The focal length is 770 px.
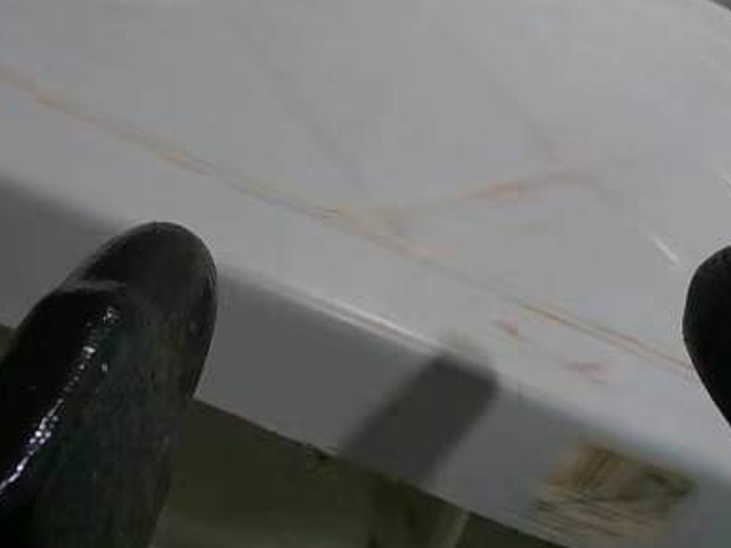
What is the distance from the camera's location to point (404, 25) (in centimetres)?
31.3

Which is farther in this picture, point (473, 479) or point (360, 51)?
point (360, 51)

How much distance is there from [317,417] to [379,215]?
5.1 cm

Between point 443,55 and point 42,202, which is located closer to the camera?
point 42,202

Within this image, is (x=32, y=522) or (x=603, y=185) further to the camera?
(x=603, y=185)

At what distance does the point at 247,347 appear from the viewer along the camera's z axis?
0.166 meters

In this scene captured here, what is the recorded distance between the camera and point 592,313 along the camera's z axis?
196 millimetres

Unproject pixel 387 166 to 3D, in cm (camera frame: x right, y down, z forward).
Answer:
(0.6, -3.0, 21.2)

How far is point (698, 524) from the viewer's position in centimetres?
17.9

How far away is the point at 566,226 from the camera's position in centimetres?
22.9

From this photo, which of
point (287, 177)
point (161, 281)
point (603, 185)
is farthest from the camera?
point (603, 185)

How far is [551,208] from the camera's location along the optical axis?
234mm

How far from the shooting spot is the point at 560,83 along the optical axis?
33.9 centimetres

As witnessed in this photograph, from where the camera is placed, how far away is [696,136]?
363 mm

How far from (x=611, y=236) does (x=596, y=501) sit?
3.51 inches

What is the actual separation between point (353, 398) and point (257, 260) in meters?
0.037

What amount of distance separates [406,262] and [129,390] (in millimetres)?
111

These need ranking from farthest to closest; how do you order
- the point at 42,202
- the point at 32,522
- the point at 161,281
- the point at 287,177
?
1. the point at 287,177
2. the point at 42,202
3. the point at 161,281
4. the point at 32,522

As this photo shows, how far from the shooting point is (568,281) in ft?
0.670

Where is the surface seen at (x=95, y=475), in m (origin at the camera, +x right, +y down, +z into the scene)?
(-0.023, 0.017, 0.068)

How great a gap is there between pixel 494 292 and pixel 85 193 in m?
0.094

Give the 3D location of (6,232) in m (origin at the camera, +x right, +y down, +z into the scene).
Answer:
(-0.072, -0.009, 0.156)
